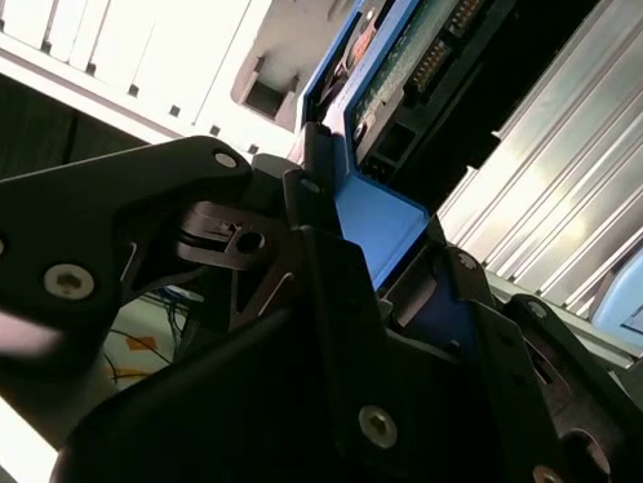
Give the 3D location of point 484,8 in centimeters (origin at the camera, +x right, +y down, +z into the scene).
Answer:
(3.8, -5.4, 11.6)

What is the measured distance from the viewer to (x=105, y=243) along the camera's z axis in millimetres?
77

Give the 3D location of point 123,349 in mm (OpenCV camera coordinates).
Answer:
(-605, 328, 1574)

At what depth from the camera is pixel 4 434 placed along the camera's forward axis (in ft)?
0.222

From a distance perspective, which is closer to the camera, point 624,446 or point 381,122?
point 624,446

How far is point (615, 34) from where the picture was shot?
1.393ft

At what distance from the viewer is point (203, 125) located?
475 mm

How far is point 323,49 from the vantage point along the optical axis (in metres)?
0.425

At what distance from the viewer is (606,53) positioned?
0.433 metres

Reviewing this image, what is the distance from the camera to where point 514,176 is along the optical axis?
1.639 feet

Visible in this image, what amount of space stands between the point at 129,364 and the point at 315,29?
1.439 meters

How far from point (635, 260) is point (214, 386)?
549 mm

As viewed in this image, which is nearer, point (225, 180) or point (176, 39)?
point (225, 180)

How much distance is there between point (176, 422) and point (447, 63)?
101 mm

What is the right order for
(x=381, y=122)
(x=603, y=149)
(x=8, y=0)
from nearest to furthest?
1. (x=381, y=122)
2. (x=8, y=0)
3. (x=603, y=149)

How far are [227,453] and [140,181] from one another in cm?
5.2

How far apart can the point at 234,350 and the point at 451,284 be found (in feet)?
0.205

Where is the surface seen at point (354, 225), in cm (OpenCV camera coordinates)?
(0.9, -0.4, 13.7)

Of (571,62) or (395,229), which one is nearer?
(395,229)

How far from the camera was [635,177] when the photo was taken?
499 millimetres

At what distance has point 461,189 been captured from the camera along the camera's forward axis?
50.8 cm

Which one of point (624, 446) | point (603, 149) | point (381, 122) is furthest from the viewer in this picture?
point (603, 149)

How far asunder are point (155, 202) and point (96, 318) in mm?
29
